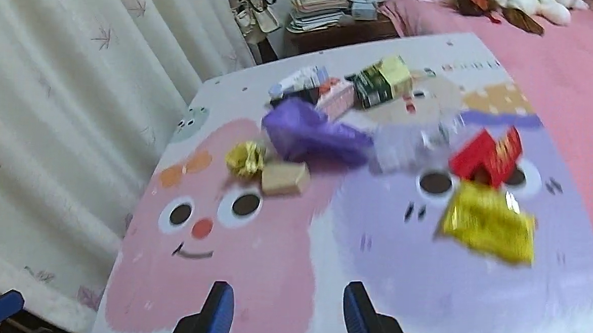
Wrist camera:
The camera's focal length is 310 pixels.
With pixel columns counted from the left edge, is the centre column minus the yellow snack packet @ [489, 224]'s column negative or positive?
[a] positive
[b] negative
[b] negative
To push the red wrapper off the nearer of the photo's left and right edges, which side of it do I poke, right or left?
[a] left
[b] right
[a] left
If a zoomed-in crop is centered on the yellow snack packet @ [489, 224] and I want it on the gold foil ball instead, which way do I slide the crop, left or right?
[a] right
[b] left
[b] left
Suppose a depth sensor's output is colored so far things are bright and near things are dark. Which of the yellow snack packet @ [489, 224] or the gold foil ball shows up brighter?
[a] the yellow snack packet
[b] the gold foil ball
[b] the gold foil ball
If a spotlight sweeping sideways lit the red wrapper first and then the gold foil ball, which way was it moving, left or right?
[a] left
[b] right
[a] left
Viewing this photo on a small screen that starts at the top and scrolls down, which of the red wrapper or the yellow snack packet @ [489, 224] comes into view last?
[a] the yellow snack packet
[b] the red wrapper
[a] the yellow snack packet
